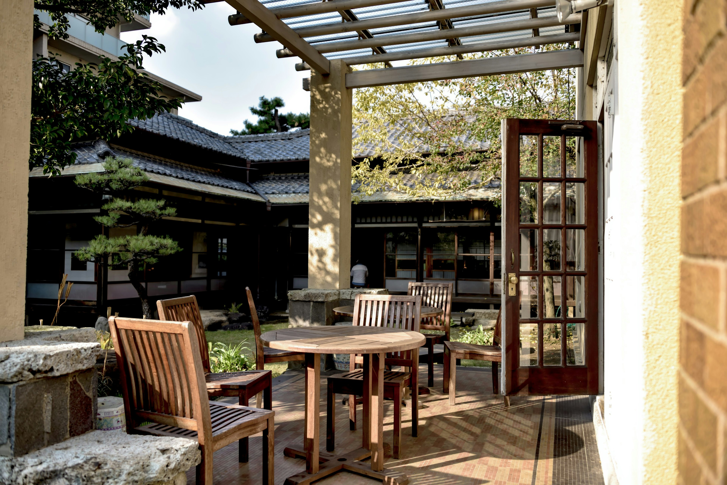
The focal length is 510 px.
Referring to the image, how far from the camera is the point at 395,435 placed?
9.86 feet

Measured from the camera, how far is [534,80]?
7070mm

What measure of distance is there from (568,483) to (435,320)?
8.93 ft

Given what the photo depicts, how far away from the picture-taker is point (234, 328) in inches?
388

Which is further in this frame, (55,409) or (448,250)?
(448,250)

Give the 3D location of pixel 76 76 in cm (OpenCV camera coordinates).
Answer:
(-230, -133, 408)

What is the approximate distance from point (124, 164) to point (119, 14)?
8.16 ft

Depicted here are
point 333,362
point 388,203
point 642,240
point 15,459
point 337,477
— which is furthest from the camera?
point 388,203

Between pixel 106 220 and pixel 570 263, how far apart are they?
6.09 m

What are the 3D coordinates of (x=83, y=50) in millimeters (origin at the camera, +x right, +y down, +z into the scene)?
(-7765, -5322, 14070)

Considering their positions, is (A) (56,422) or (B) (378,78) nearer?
(A) (56,422)

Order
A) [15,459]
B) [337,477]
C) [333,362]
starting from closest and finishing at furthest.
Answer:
1. [15,459]
2. [337,477]
3. [333,362]

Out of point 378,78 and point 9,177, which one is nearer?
point 9,177

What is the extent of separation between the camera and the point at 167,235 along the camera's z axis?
794 cm

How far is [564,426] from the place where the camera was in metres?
3.60

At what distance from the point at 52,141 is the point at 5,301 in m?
2.55

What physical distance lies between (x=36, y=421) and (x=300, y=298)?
350 cm

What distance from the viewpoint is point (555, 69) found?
4.86m

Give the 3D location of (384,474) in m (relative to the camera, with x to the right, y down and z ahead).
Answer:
(0.11, 1.21, 2.65)

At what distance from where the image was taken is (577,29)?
15.6ft

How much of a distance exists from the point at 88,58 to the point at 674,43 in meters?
16.9

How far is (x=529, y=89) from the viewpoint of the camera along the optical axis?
7074 millimetres

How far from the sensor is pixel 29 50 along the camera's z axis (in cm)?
214
